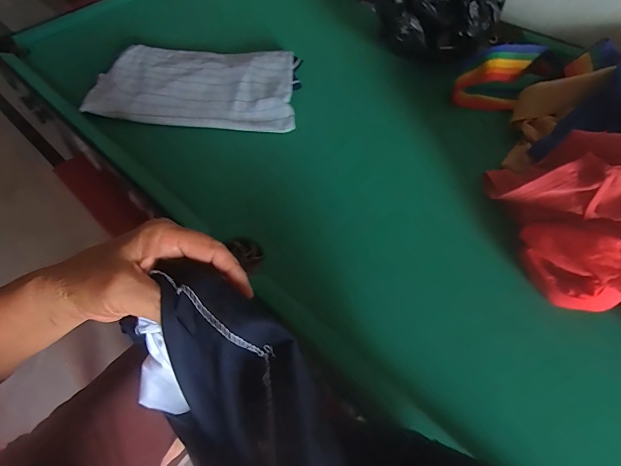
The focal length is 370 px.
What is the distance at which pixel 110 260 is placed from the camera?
8.52 inches

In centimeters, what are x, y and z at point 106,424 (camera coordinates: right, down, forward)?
(-25.7, 23.9, 44.2)

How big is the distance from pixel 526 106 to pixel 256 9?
0.80 metres

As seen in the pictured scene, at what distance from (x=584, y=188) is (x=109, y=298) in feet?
1.41

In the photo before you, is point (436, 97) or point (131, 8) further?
point (131, 8)

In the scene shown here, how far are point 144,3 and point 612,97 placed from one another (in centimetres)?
85.0

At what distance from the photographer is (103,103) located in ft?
1.70

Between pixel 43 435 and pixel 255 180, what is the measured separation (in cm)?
43.4

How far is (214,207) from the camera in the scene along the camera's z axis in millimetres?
542

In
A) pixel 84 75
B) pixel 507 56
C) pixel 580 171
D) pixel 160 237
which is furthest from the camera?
pixel 84 75

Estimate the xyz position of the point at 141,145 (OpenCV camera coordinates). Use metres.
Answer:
(-0.244, -0.126, 0.512)

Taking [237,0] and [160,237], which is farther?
[237,0]

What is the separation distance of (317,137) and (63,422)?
0.52 metres

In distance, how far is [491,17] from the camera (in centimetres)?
59.4

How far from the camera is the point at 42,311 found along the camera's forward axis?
0.24 metres

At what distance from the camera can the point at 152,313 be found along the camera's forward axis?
216 mm

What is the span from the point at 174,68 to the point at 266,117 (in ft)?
0.61

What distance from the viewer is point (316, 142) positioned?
0.55m

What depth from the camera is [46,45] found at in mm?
703

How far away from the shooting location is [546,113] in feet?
1.74

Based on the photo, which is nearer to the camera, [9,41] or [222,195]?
[222,195]

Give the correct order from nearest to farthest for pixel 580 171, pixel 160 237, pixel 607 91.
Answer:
pixel 160 237 < pixel 580 171 < pixel 607 91

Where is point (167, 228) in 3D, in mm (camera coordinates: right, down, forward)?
(-93, -3, 232)
